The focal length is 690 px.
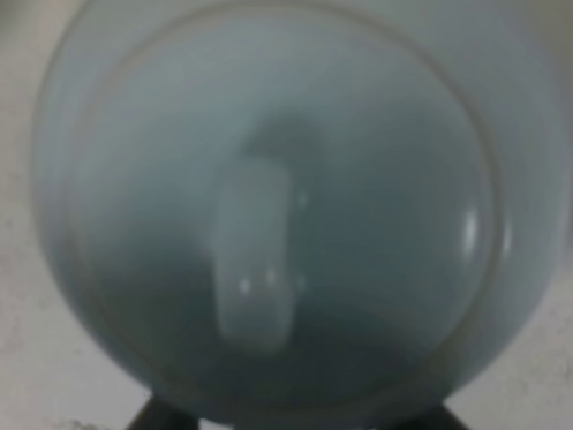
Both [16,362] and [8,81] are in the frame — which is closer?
[8,81]

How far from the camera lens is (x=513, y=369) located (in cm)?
15.5

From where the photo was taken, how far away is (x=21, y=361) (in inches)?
6.76

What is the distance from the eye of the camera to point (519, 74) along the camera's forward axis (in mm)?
137

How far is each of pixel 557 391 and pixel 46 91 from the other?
12.9cm

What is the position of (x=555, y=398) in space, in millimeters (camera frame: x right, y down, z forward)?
(59, 40, 156)

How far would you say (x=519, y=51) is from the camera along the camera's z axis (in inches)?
5.34

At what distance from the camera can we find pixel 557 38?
134mm

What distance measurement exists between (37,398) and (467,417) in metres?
0.10

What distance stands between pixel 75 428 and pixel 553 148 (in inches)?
5.14

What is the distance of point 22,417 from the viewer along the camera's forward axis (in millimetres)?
177

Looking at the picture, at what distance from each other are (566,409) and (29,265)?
127mm

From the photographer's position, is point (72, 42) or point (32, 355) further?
point (32, 355)

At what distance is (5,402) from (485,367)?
11.9 centimetres

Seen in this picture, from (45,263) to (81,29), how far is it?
2.16 inches

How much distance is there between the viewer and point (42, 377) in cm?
17.2

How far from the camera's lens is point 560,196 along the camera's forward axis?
0.14 m

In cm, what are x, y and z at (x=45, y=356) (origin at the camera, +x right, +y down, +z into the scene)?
(-6.0, 3.5, 17.0)

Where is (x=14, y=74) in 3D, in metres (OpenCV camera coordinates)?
(-0.059, -0.030, 0.150)

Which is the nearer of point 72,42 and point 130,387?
point 72,42

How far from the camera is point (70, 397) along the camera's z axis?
0.17 m
